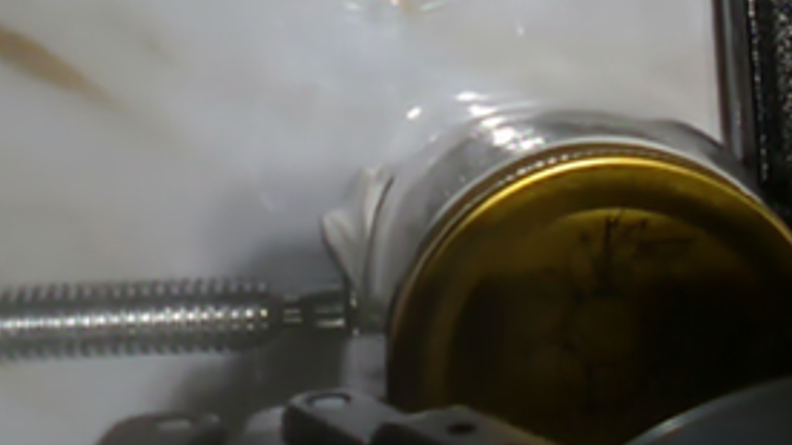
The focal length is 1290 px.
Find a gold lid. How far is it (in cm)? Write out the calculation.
Pixel: (612, 291)
Edge pixels: (388, 384), (774, 213)
Span in the image = sqrt((774 - 388)^2 + (384 - 213)^2) = 422 px
Real span ≈ 6.8 cm
Depth = focal length * real span / span in the image = 1290 * 6.8 / 422 = 20.8 cm
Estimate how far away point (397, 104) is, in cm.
29.0
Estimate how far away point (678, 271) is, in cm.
21.0
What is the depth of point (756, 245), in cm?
21.0
